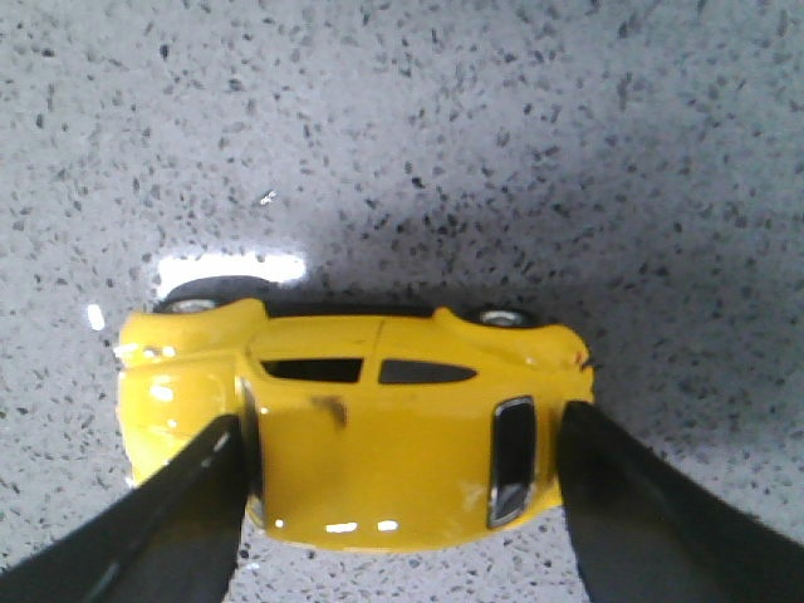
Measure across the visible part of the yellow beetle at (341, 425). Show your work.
Actual size ≈ 8.4 cm
Endpoints: (119, 414), (555, 436)
Apparent size = √((555 − 119)² + (436 − 414)²) = 437 px
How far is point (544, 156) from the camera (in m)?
0.134
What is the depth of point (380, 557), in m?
0.161
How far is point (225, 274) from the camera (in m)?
0.145
